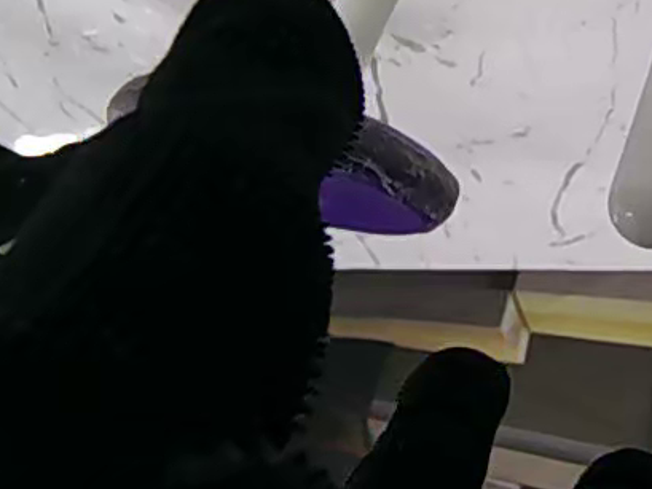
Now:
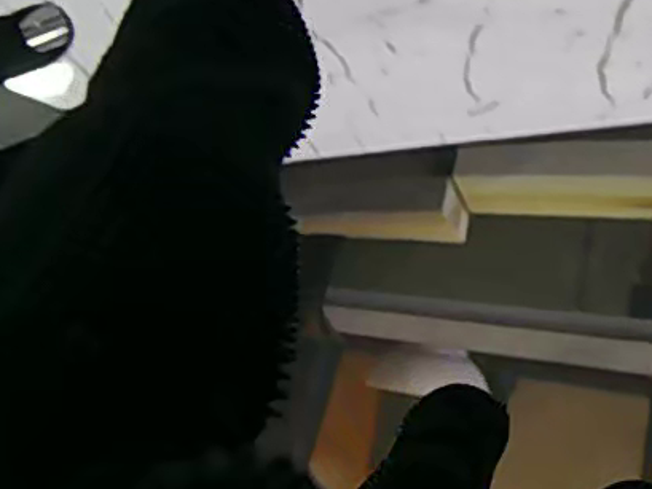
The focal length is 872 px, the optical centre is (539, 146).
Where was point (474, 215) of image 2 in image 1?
[534, 335]
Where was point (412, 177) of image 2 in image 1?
[470, 290]
